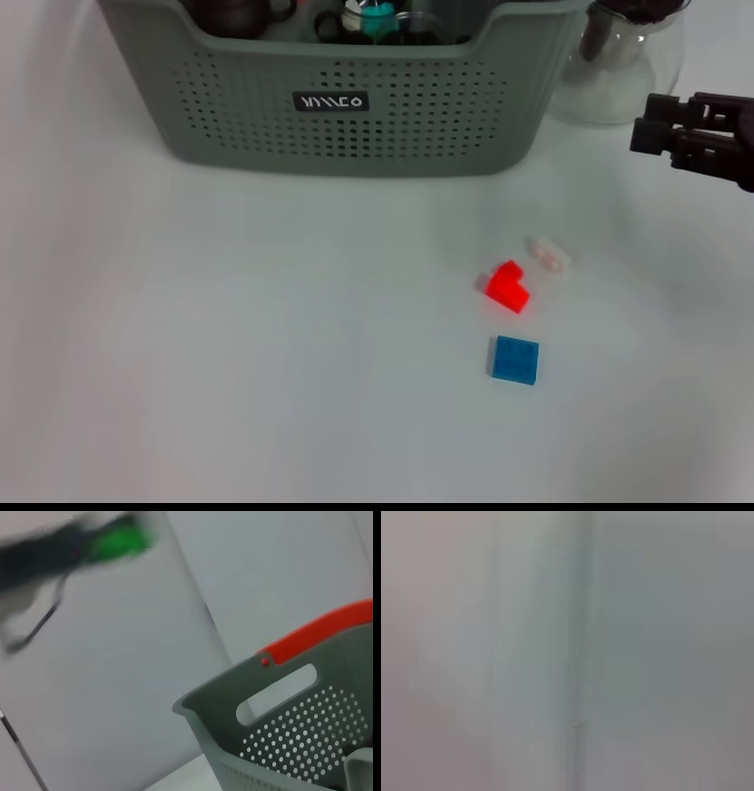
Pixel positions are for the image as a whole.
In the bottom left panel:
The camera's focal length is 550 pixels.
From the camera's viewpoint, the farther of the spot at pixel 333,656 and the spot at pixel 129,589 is the spot at pixel 129,589.
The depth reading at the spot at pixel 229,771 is 46.4 centimetres.
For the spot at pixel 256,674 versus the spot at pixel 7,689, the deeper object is the spot at pixel 7,689.
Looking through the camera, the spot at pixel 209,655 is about 96.8 centimetres away.
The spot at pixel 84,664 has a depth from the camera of 89.4 centimetres.
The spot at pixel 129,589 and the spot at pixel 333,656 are 41.3 centimetres apart.
